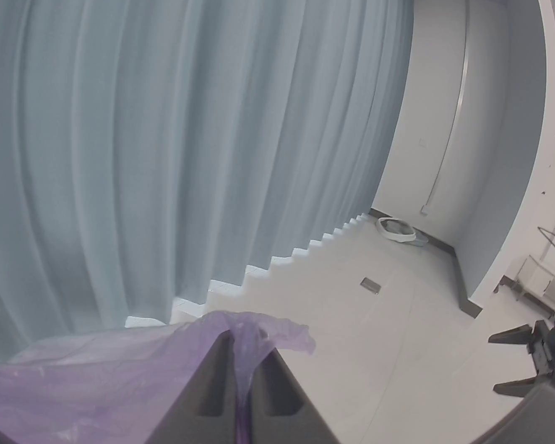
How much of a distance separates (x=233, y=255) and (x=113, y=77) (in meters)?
0.713

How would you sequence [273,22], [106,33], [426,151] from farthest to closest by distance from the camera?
[426,151]
[273,22]
[106,33]

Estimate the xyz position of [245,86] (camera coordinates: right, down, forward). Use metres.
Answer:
(-0.087, -0.427, 0.612)

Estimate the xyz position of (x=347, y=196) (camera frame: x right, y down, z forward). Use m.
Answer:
(0.517, -0.186, 1.593)

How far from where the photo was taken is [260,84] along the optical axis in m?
0.619

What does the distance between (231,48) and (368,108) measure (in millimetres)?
1108

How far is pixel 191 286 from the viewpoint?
719 millimetres

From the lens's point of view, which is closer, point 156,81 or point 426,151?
point 156,81

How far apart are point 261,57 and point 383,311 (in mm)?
1239

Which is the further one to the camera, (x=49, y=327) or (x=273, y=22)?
(x=273, y=22)

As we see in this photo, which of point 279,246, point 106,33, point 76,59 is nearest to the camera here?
point 76,59

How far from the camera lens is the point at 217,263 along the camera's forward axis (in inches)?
33.99

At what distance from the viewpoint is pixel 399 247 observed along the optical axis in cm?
185.3

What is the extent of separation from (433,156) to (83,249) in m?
2.605

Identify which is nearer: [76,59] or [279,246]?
[76,59]

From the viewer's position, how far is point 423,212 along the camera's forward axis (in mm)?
2120

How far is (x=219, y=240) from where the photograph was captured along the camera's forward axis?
82.4cm

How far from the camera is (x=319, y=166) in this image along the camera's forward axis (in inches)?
42.12

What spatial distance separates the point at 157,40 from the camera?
0.311m

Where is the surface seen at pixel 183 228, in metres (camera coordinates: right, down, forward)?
(-0.285, 0.022, 0.626)

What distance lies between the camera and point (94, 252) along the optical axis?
0.369 meters

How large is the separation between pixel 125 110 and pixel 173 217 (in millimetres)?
298

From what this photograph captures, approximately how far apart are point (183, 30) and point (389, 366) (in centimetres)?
124.1
